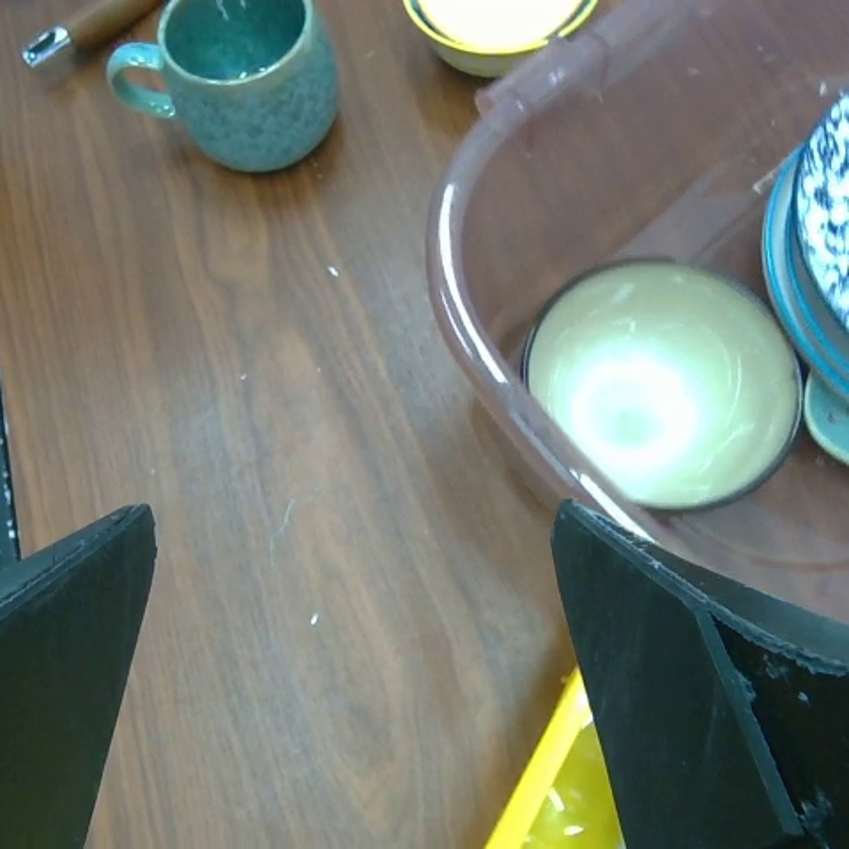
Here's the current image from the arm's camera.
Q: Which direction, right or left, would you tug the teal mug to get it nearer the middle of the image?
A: right
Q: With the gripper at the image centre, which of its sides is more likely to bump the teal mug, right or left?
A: left
